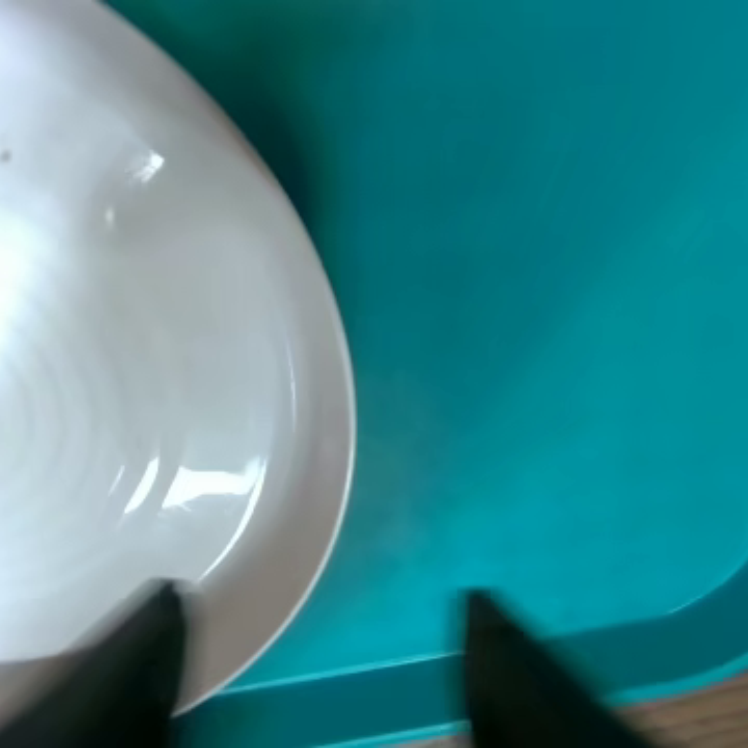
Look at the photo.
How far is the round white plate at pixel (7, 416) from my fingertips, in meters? 0.088 m
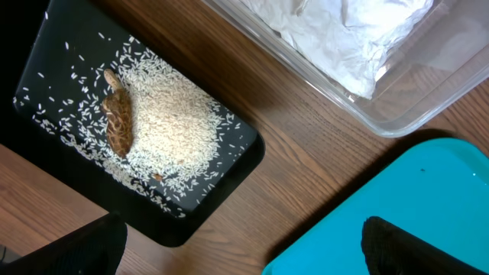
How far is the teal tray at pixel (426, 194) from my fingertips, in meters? 0.278 m
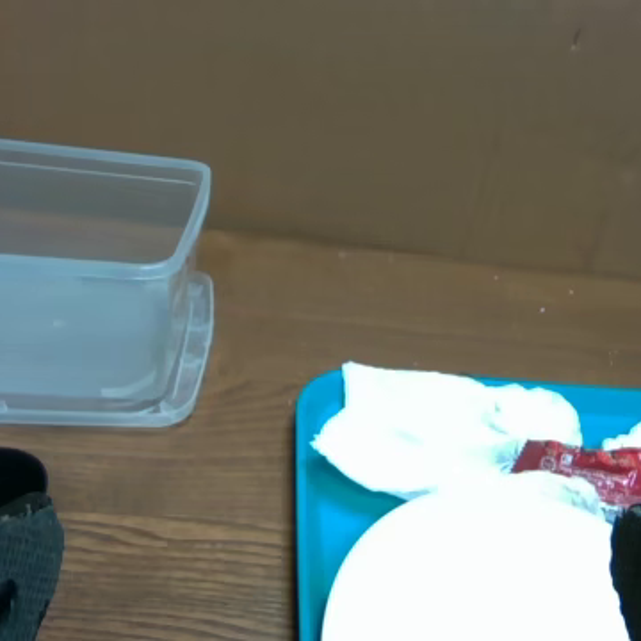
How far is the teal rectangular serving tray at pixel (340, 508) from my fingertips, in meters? 0.220 m
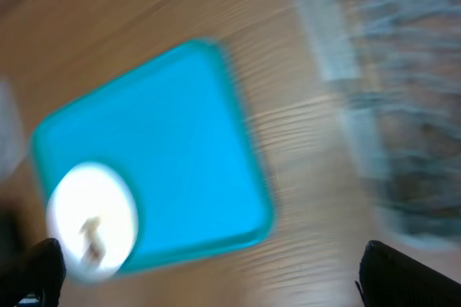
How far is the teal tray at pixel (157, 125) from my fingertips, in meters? 0.412 m
